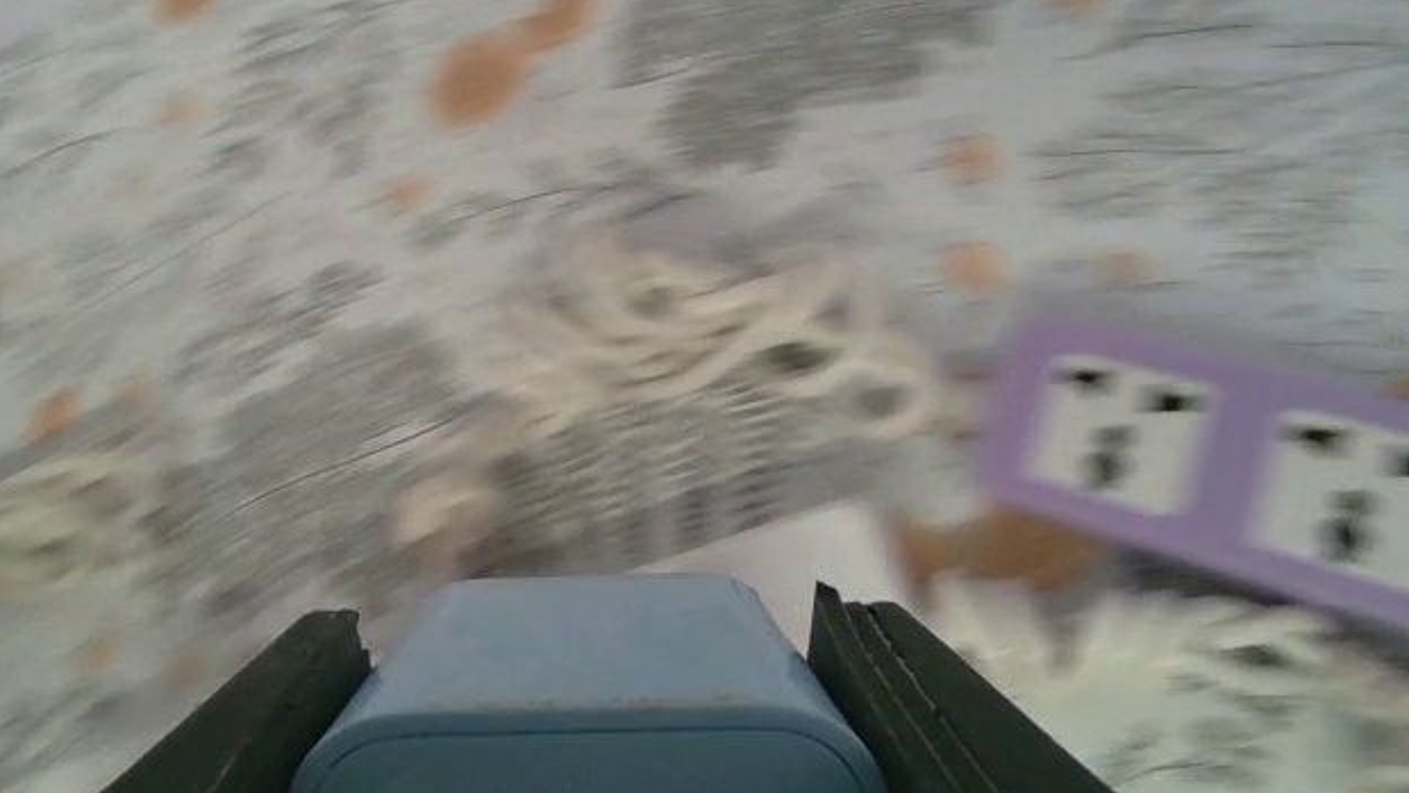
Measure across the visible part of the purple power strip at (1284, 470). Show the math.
Actual size: about 5.0 cm
Endpoints: (1252, 581), (1311, 378)
Size in the image = sqrt((1311 - 1252)^2 + (581 - 378)^2) = 211 px
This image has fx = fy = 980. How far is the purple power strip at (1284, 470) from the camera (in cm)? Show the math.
Distance = focal length * actual size / size in the image = 980 * 5.0 / 211 = 23.2 cm
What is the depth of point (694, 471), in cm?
30.8
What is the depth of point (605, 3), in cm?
37.1
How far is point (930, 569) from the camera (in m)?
0.275
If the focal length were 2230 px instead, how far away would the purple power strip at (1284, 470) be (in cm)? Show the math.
Distance = focal length * actual size / size in the image = 2230 * 5.0 / 211 = 52.8 cm
